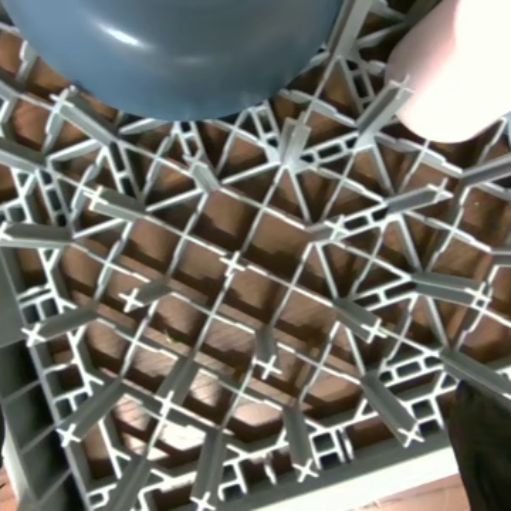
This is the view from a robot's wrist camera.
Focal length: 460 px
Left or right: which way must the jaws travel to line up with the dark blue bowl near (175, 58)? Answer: left
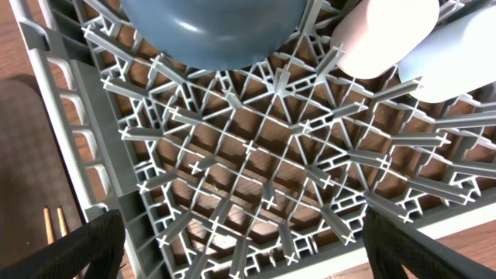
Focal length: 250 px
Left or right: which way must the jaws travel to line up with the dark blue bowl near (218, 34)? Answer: left
